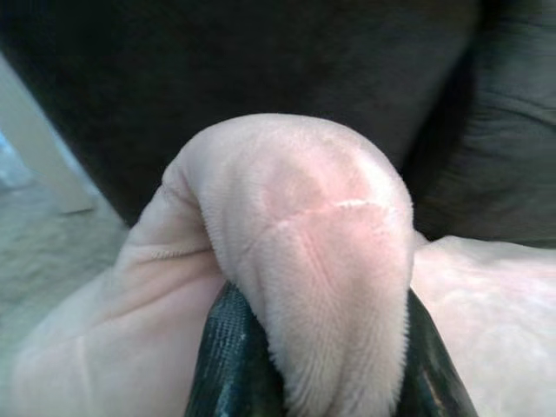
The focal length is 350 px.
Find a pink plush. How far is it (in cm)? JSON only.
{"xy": [284, 206], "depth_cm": 6.1}
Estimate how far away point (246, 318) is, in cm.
6.2
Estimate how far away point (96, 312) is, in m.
0.11
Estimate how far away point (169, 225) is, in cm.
10.7
